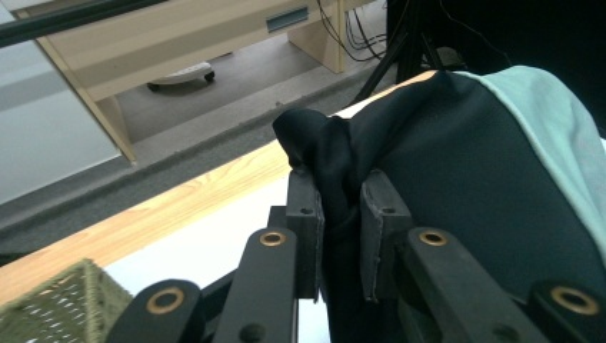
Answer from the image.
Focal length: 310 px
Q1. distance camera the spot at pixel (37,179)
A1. roughly 1.228 meters

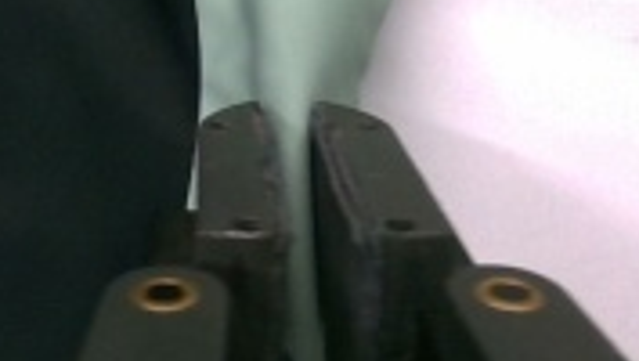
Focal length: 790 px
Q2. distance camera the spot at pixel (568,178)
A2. roughly 0.140 meters

